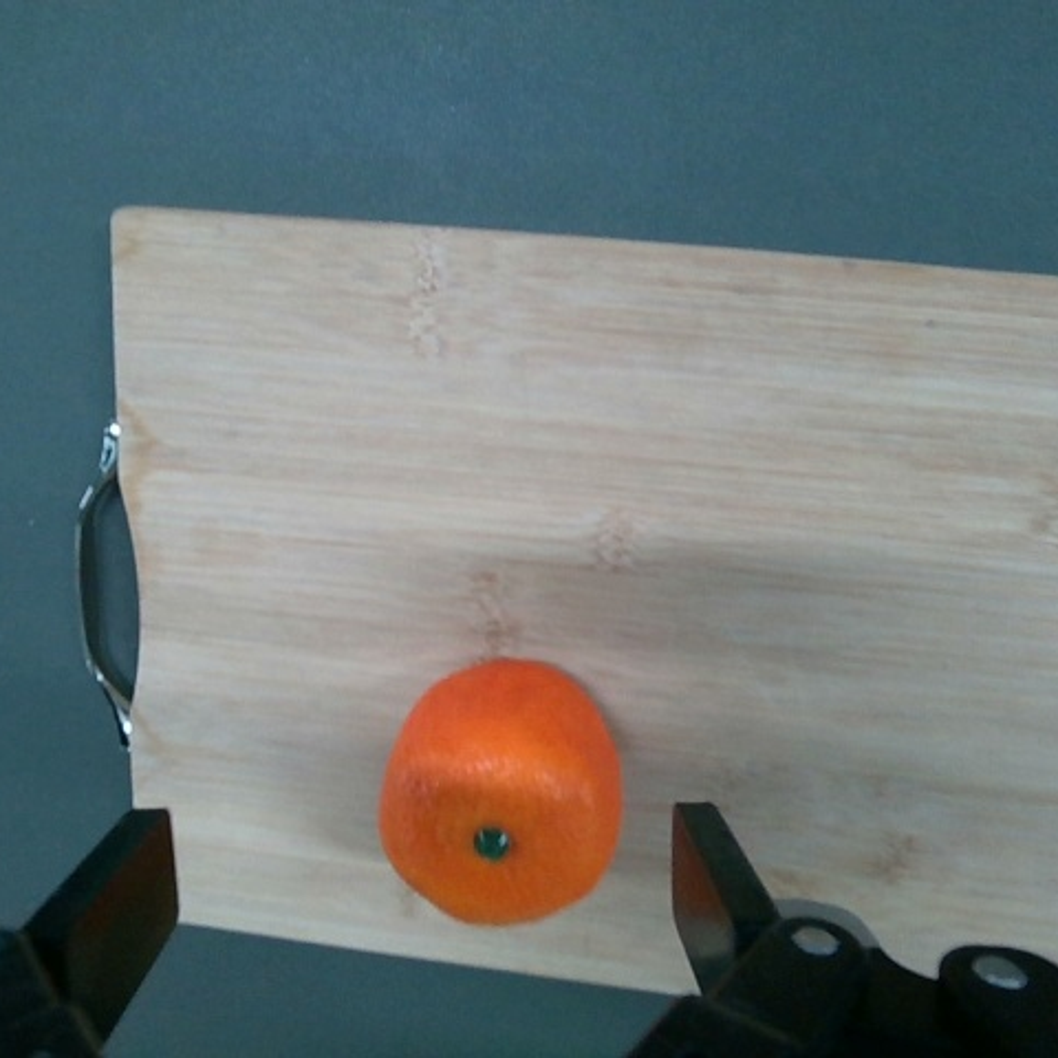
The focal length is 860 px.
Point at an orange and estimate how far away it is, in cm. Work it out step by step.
Position in the image: (501, 790)
Edge pixels: (500, 660), (500, 924)
Size in pixels = 924 - 660 = 264 px
Physical size: about 7.3 cm
Distance from the camera = focal length * physical size / size in pixels = 860 * 7.3 / 264 = 23.8 cm
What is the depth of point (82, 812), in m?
0.308
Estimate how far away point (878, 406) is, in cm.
23.2
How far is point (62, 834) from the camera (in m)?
0.311
